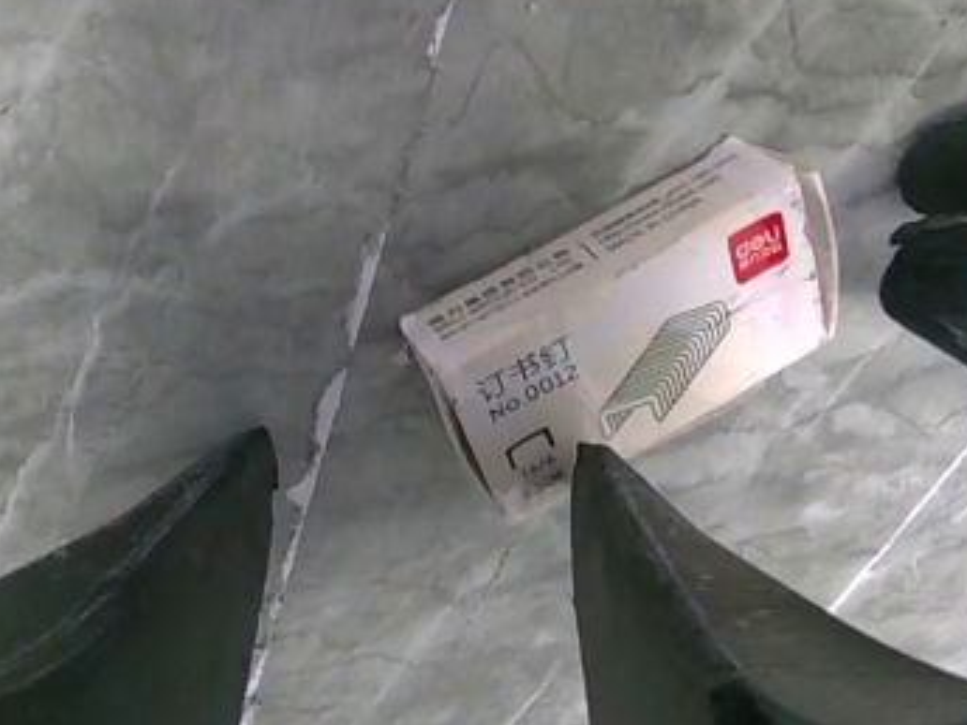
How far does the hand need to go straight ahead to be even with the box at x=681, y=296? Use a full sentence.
In the gripper's forward direction, the gap from the tips to the box at x=681, y=296 measures 1.5 cm.
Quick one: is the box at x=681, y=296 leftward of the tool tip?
nope
